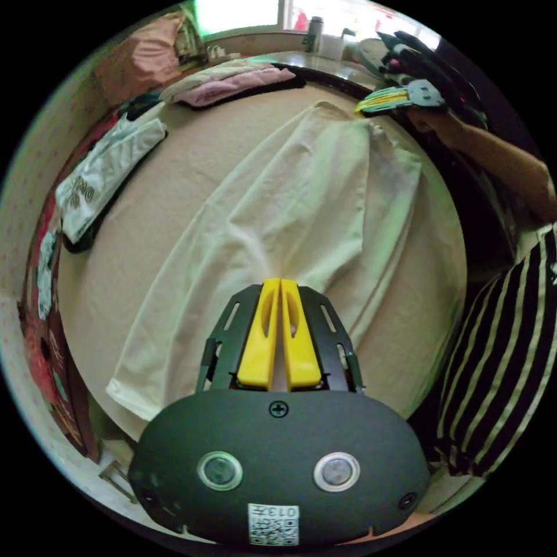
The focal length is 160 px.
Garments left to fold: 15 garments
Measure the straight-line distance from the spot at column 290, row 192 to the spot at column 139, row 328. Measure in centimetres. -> 27.7
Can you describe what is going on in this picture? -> A gripper with yellow fingers is held over a pale cloth spread on a light-coloured surface, with folded clothes around the edge and a person's arm reaching in from the right.
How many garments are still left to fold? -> There are 15 garments left to fold.
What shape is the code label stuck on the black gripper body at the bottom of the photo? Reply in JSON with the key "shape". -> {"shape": "square"}
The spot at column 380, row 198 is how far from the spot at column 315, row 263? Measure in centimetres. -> 15.2
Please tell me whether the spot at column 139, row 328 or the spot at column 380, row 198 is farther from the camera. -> spot at column 380, row 198
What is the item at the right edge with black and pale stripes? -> Striped fabric
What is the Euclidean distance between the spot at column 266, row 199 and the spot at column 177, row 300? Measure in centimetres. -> 16.9
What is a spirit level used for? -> A spirit level is used to check whether a surface is perfectly horizontal or vertical.
